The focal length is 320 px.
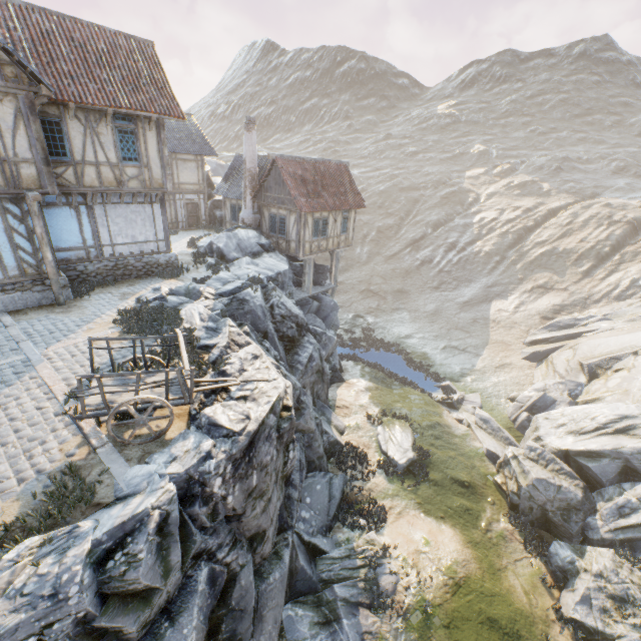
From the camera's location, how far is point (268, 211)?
22.0 m

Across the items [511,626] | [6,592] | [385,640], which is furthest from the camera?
[511,626]

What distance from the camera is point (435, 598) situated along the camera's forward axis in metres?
10.5

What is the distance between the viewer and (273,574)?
27.4 feet

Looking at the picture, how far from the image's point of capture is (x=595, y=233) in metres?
37.7

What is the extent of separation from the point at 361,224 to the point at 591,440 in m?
40.9

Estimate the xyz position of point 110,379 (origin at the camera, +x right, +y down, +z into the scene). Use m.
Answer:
(-4.70, 1.31, 7.18)

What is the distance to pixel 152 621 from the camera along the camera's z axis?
5465mm

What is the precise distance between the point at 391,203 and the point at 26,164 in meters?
50.9

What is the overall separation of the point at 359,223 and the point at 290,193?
106ft

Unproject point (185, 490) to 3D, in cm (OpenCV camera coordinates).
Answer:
(-253, 319, 602)

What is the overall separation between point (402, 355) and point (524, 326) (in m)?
12.6

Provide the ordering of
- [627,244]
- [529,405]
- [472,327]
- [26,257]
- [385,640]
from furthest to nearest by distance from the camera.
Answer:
[627,244] > [472,327] > [529,405] > [26,257] > [385,640]

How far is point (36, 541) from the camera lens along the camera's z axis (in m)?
4.72

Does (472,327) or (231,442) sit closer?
(231,442)

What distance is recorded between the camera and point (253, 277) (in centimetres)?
1611

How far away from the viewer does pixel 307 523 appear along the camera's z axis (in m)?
11.8

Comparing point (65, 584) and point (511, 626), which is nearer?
point (65, 584)

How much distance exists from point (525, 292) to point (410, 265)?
13.6m

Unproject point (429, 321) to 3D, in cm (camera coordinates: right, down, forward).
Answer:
(1173, 5, 3459)

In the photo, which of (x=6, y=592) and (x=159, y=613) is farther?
(x=159, y=613)

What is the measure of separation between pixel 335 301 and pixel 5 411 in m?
20.4

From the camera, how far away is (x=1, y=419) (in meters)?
7.05
